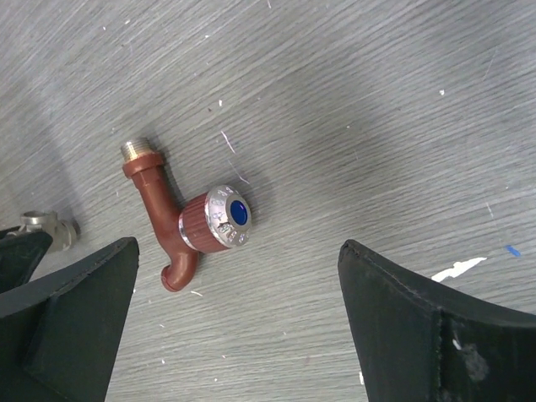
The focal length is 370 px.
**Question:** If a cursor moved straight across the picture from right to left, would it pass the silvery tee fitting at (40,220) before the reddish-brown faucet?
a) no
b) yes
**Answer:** a

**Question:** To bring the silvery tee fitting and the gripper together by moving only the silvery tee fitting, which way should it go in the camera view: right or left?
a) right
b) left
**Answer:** a

